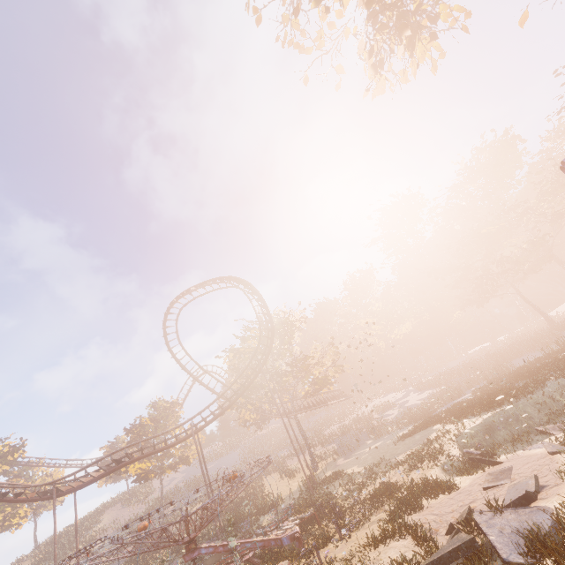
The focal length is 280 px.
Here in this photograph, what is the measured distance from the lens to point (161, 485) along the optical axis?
40812 mm

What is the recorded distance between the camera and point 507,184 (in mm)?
56469

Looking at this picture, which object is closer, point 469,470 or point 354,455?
point 469,470

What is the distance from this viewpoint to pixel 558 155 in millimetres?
64688

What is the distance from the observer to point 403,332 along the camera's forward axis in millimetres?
67438

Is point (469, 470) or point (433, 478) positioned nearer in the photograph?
point (469, 470)

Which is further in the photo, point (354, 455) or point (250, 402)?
point (250, 402)

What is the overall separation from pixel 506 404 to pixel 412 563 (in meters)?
12.4

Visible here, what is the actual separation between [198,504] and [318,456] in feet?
68.2

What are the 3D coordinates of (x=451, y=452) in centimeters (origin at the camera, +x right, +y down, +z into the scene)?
(858, 862, 1434)

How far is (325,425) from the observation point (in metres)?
54.2

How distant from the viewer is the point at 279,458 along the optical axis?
44562mm

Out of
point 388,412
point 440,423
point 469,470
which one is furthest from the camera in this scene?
point 388,412

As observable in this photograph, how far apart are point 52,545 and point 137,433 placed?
31287 mm

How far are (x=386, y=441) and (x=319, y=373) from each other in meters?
9.60

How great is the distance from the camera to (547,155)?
65.0m

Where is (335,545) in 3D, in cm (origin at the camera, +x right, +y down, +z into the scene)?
(212, 1058, 1138)

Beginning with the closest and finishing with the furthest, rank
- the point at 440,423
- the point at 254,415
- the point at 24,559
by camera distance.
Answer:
the point at 440,423 < the point at 254,415 < the point at 24,559

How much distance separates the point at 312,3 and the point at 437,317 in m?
62.9

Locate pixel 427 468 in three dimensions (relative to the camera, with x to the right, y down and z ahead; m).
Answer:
(7.47, 9.56, 14.54)

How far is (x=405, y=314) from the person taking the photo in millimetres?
60781

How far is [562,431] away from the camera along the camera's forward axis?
36.1 ft

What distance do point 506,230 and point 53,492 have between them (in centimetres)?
6981
